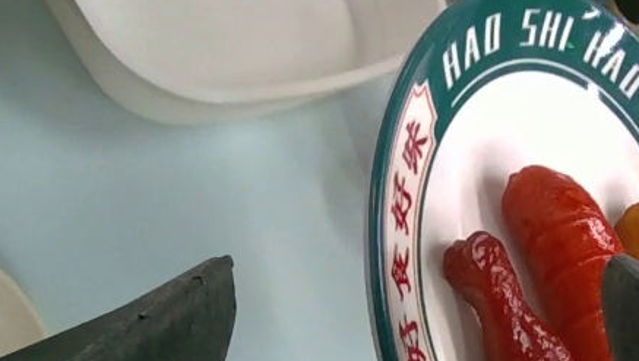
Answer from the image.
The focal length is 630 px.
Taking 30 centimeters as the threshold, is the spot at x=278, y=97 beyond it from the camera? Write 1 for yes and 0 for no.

1

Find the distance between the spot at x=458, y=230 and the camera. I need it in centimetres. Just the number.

18.3

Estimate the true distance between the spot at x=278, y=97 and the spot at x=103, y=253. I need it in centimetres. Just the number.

13.1

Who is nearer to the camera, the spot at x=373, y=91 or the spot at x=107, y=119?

spot at x=107, y=119

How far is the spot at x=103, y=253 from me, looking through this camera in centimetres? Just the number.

37.4

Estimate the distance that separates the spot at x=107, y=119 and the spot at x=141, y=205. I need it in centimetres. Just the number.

5.8

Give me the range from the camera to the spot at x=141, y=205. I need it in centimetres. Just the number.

39.6

